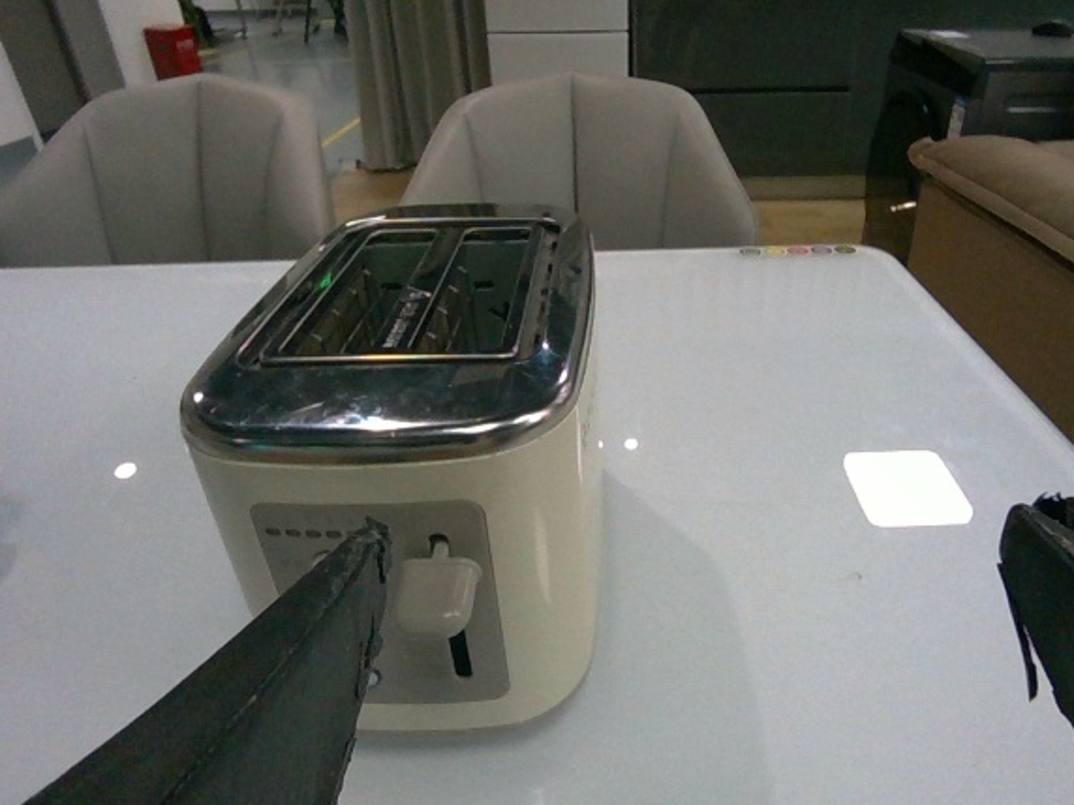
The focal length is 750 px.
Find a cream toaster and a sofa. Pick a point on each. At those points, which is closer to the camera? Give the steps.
Cream toaster: at (404, 470), depth ≈ 25.6 cm
Sofa: at (1071, 263), depth ≈ 123.3 cm
Compare the depths: 25.6 < 123.3
Answer: cream toaster
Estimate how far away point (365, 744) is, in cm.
35.5
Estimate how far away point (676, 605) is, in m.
0.43
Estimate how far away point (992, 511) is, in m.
0.49
